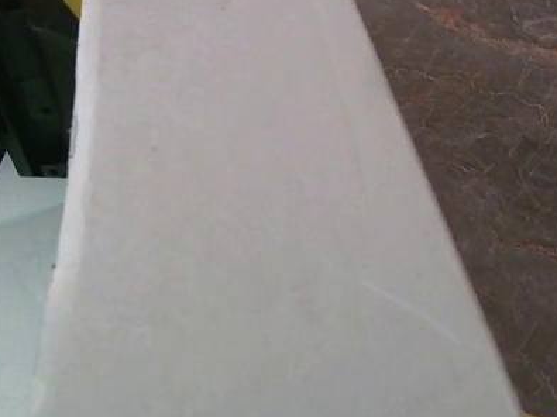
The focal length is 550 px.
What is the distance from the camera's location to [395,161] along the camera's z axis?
0.228 ft

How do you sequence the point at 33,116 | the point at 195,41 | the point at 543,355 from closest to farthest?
the point at 195,41 → the point at 33,116 → the point at 543,355

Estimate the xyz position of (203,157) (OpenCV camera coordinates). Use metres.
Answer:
(-0.008, -0.006, 0.063)

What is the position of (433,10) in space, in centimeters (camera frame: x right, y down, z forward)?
(8.9, -11.3, 31.0)

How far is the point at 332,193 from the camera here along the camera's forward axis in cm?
6.7

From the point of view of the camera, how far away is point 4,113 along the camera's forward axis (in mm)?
164

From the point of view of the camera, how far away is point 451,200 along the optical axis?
0.814 ft

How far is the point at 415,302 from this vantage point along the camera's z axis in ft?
0.190

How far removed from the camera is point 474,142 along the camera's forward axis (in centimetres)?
25.8

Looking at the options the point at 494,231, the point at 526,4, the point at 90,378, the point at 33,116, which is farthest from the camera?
the point at 526,4

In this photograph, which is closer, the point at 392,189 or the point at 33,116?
the point at 392,189

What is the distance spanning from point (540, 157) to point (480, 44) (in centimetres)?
7.9

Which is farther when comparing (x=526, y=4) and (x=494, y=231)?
(x=526, y=4)

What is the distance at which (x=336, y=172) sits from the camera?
0.224 feet

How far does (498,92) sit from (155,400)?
0.256m

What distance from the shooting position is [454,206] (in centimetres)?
24.6

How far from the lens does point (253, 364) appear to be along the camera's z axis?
0.054 m

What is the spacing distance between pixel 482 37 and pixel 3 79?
23.1 cm

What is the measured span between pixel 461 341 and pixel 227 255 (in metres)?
0.026

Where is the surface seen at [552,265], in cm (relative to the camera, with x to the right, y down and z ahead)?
(11.0, 2.3, 21.5)

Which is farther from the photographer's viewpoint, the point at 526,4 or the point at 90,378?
the point at 526,4

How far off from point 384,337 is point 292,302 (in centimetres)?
1.0

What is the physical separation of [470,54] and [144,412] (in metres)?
0.277
